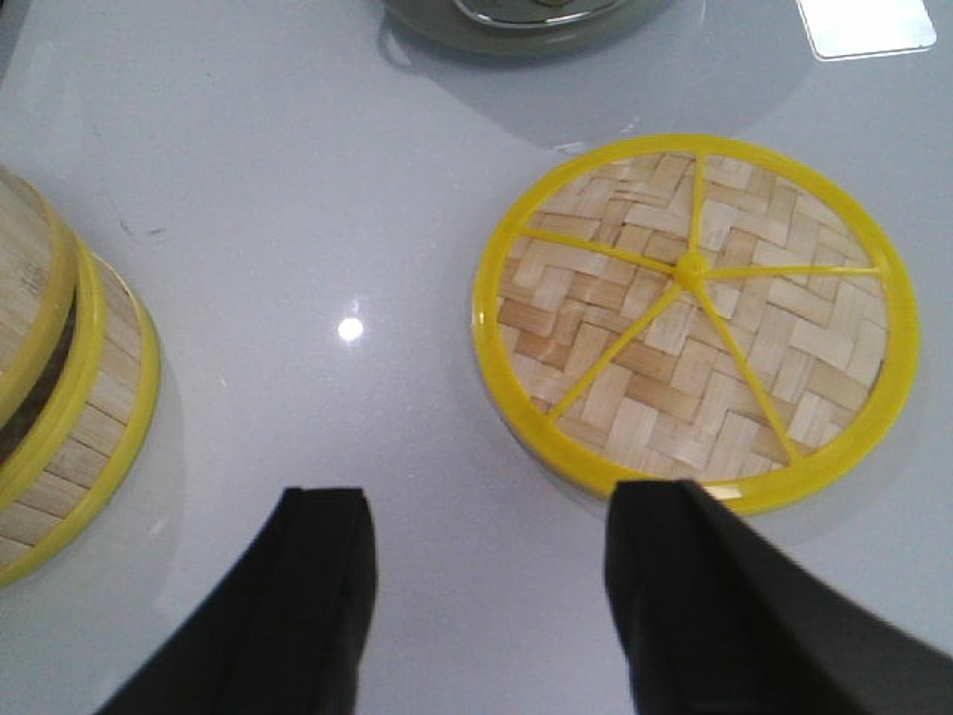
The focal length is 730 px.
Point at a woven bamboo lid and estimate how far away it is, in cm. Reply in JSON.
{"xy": [696, 313], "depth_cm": 35.7}
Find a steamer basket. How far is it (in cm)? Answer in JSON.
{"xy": [78, 450], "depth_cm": 36.1}
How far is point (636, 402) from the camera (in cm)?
35.0
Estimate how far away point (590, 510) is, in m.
0.36
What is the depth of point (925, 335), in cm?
38.2
